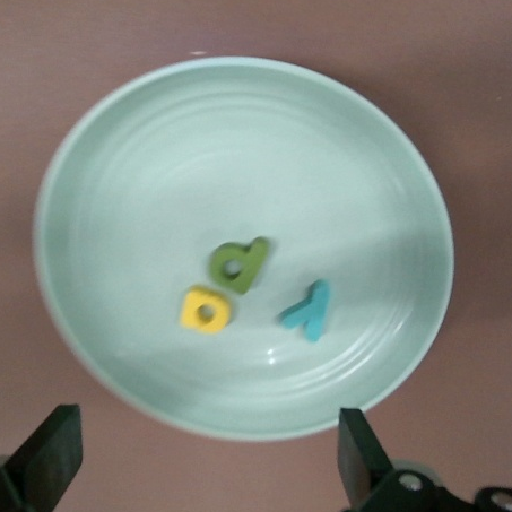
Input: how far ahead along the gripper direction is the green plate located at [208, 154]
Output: Approximately 0.056 meters.
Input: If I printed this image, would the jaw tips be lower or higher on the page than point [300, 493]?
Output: Higher.
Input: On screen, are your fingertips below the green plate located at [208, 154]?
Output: Yep.
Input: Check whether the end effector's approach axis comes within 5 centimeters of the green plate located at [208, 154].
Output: Nope.
